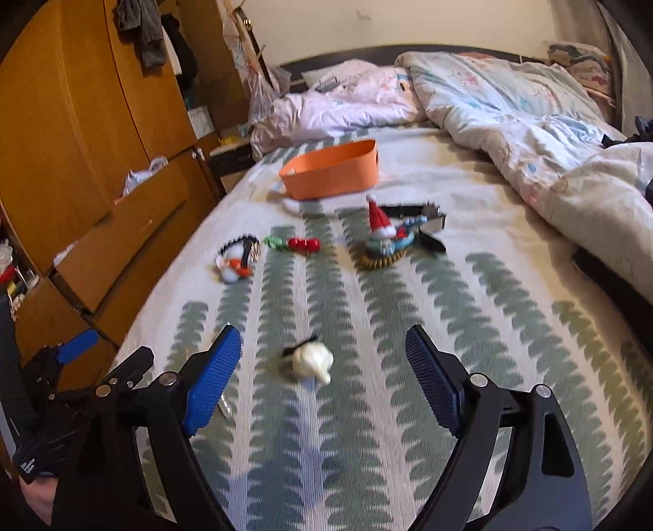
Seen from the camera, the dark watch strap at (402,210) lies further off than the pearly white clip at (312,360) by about 6.1 inches.
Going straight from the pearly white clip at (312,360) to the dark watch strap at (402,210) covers 10.0 inches.
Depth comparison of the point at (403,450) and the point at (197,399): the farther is the point at (403,450).
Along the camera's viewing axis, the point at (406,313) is 8.8 inches out.
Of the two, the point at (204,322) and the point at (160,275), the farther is the point at (160,275).
